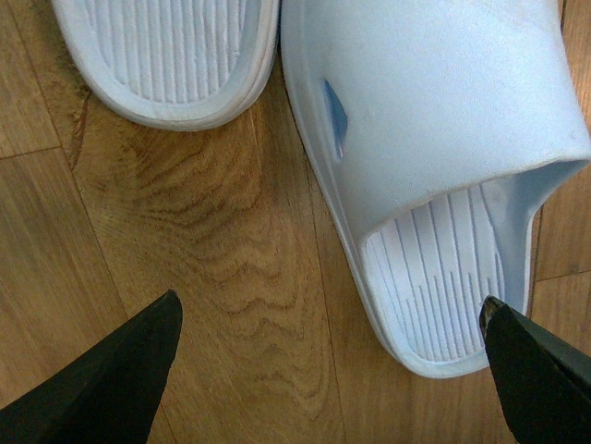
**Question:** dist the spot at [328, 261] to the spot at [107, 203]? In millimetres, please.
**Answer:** 111

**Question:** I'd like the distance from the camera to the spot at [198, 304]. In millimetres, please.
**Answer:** 197

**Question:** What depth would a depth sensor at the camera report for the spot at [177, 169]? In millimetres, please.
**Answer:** 169

